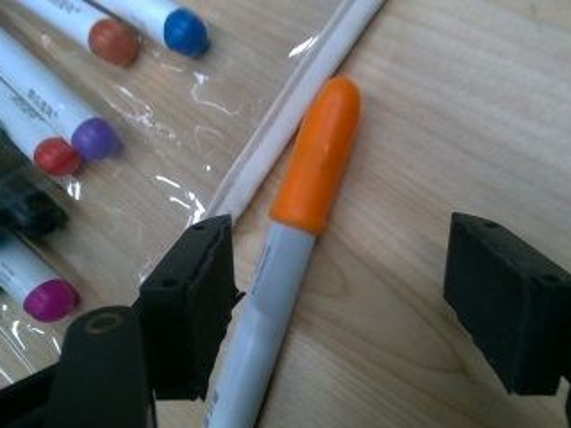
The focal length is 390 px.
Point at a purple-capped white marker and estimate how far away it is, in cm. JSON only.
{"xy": [86, 131], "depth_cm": 14.1}
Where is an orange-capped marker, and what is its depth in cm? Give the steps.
Pixel: (302, 205)
Endpoints: (265, 249), (308, 263)
Apparent size = √((308 − 265)² + (263 − 249)²) = 45 px
Physical size ≈ 1.3 cm
Depth = focal length × physical size ÷ apparent size = 390 × 1.3 ÷ 45 = 11.3 cm
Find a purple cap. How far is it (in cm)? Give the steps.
Pixel: (49, 300)
Endpoints: (37, 287), (64, 315)
Apparent size = √((64 − 37)² + (315 − 287)²) = 39 px
Physical size ≈ 1.3 cm
Depth = focal length × physical size ÷ apparent size = 390 × 1.3 ÷ 39 = 13.0 cm
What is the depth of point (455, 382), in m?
0.112
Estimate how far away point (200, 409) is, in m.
0.119
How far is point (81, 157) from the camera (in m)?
0.147
